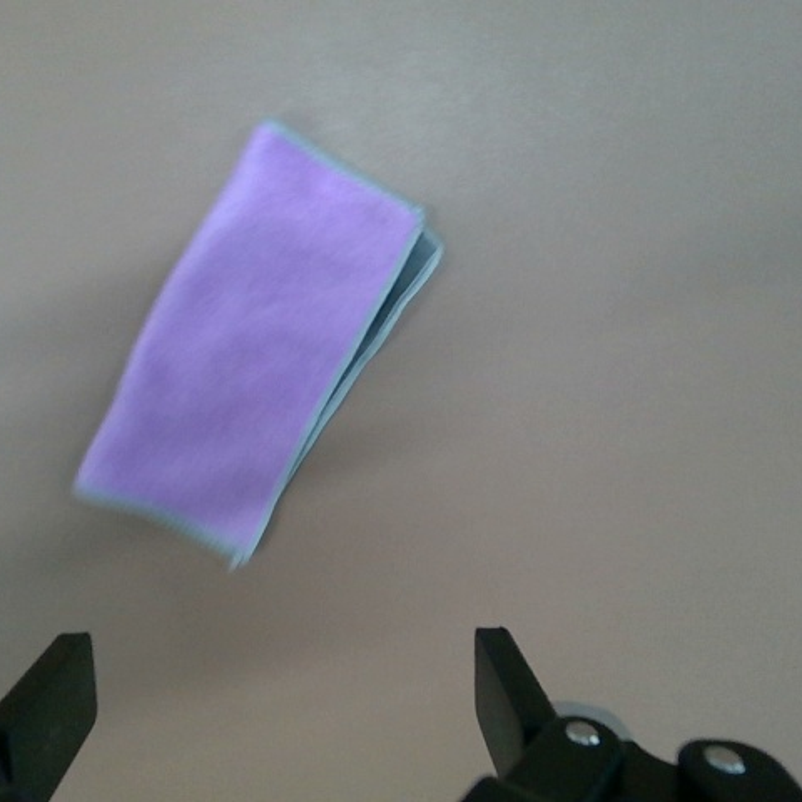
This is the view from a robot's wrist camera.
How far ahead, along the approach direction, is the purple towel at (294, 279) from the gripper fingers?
0.22 meters.

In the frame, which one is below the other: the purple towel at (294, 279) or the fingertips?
The fingertips.

